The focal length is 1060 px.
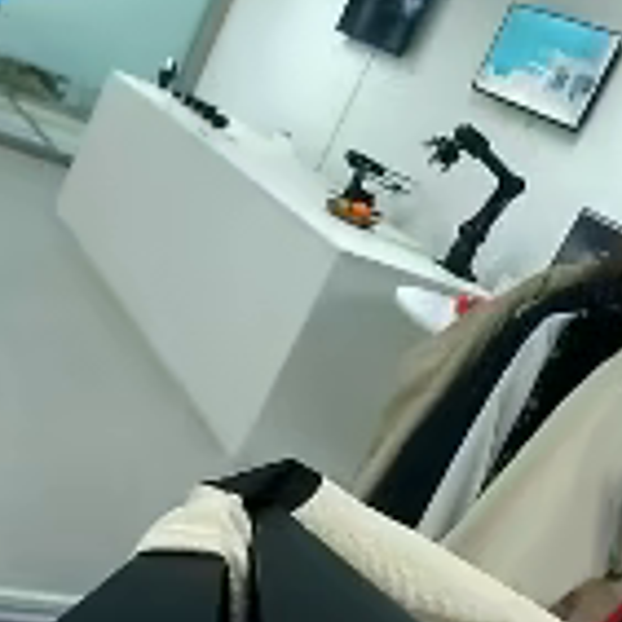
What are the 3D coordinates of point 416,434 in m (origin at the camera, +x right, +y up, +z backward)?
(0.148, -0.174, -1.504)

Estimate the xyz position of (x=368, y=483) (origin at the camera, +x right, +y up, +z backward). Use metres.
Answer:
(0.083, -0.250, -1.540)

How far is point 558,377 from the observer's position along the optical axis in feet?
4.69

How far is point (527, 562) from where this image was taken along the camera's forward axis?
4.221 feet

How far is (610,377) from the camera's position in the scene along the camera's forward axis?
1.29 meters

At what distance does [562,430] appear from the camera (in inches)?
51.73

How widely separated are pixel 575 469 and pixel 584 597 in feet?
0.50

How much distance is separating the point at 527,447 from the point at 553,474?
2.50 inches

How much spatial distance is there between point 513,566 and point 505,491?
9.6cm

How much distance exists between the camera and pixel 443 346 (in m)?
1.57

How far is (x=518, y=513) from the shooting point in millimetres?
1318

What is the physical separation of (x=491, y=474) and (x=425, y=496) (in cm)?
10.1

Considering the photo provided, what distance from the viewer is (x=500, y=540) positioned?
1.32 metres

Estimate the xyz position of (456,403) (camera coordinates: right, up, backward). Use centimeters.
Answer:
(20.0, -12.8, -148.0)

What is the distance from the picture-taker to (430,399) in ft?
4.96

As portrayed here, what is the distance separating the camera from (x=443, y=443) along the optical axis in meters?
1.48
